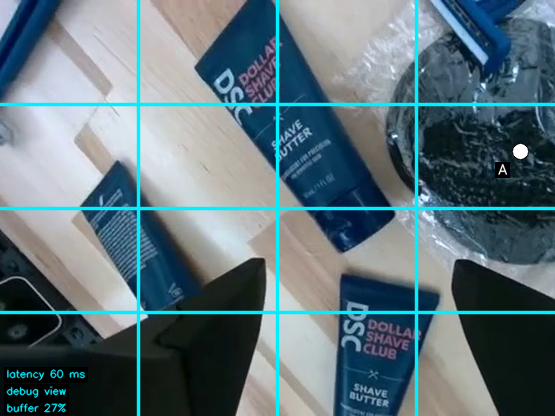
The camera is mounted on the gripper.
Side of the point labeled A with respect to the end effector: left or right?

right

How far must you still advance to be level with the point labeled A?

2.6 centimeters

